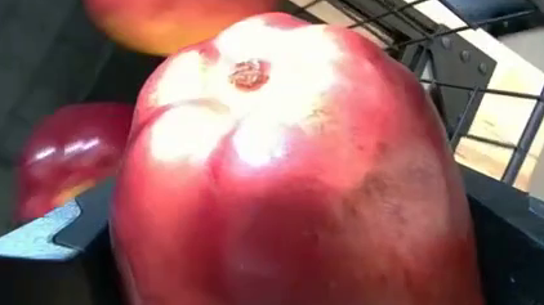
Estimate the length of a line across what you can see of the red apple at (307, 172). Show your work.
Physical size ≈ 5.4 cm
Endpoints: (123, 172), (458, 172)
Size in pixels = 458 - 123 = 335 px
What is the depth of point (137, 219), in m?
0.061
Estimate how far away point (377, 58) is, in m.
0.070
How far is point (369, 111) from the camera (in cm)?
6.3
